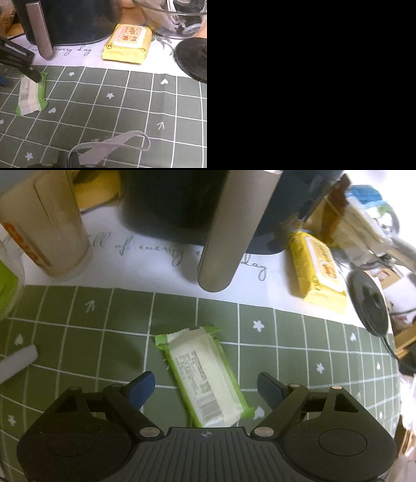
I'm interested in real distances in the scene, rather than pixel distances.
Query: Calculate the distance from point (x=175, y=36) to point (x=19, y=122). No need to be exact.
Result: Around 0.39 metres.
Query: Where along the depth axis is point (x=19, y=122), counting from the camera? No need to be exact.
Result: Around 0.34 metres.
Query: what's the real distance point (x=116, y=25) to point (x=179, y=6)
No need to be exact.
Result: Around 0.18 metres.
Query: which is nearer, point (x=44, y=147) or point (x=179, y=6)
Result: Point (x=44, y=147).
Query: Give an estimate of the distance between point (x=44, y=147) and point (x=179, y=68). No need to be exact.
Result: Around 0.30 metres.
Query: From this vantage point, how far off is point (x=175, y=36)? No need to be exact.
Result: Around 0.45 metres.
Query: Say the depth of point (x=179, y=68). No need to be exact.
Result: Around 0.39 metres.
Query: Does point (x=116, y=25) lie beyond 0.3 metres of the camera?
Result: Yes.
